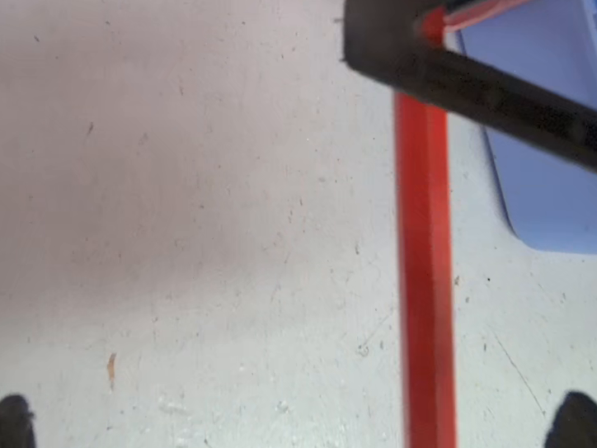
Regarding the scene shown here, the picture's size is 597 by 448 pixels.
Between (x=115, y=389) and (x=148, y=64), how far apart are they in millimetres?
99

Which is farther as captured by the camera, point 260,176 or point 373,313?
point 373,313

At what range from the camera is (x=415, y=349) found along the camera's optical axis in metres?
0.122

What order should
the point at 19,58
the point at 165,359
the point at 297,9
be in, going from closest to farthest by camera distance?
the point at 19,58
the point at 165,359
the point at 297,9

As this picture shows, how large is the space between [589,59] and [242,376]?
0.163 m

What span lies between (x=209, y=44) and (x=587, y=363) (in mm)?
234

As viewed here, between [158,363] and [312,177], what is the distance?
0.083 meters

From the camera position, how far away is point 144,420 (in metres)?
0.189

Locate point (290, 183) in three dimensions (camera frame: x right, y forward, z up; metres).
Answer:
(-0.003, 0.215, 0.016)

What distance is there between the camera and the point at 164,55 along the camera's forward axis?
19.0 centimetres

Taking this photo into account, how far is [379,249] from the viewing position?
234 millimetres

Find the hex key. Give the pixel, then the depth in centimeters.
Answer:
[421,180], 11.8 centimeters

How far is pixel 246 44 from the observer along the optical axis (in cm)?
20.6

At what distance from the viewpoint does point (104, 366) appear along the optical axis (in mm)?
183

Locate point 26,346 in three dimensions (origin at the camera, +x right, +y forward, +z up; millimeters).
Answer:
(-81, 172, -33)

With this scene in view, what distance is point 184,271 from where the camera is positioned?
19.5 cm

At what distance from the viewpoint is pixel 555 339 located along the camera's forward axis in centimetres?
28.2

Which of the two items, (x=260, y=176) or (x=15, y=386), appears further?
(x=260, y=176)
